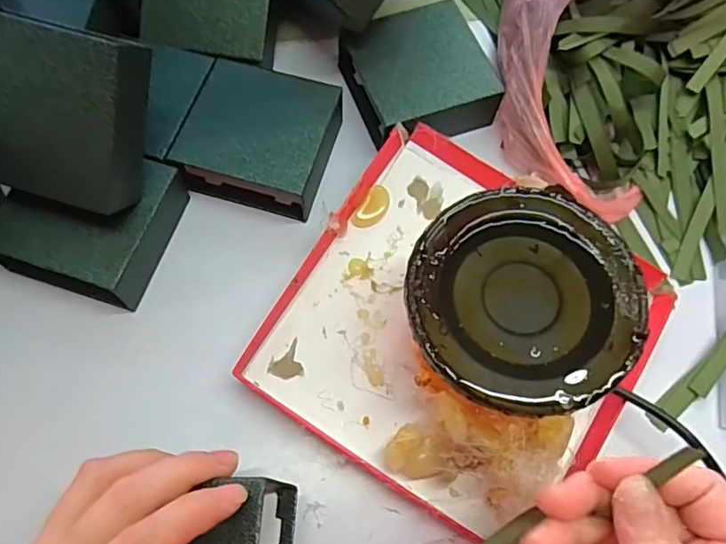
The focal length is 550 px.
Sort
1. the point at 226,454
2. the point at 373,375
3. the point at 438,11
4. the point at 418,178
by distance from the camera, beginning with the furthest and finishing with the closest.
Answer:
1. the point at 438,11
2. the point at 418,178
3. the point at 373,375
4. the point at 226,454

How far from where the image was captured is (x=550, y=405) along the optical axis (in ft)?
0.835

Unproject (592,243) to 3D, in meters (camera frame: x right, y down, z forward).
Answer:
(0.117, -0.014, 0.286)

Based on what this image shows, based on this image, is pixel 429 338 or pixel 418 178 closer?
pixel 429 338

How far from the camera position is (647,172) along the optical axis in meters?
0.398

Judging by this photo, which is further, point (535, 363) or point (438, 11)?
point (438, 11)

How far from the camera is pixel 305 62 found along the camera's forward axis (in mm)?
435

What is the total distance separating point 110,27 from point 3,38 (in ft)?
0.335

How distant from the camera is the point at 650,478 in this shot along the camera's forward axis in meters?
0.221

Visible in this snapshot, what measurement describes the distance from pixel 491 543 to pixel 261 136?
0.275 m

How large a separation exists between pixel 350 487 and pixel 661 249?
26.0cm

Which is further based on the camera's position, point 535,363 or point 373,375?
point 373,375

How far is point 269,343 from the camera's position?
0.329 meters

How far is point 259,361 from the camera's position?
0.325 metres

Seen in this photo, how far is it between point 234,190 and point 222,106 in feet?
0.184

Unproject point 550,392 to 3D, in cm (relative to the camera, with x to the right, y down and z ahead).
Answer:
(8.8, 5.7, 25.8)

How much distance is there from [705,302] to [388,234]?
21.0cm

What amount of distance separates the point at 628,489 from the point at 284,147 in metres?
0.269

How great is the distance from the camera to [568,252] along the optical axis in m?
0.287

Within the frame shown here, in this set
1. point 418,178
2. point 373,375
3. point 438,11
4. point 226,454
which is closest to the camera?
point 226,454

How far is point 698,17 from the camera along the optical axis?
1.338 feet

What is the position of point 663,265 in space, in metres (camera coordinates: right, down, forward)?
(0.200, -0.004, 0.374)

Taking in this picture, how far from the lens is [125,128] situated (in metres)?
0.297
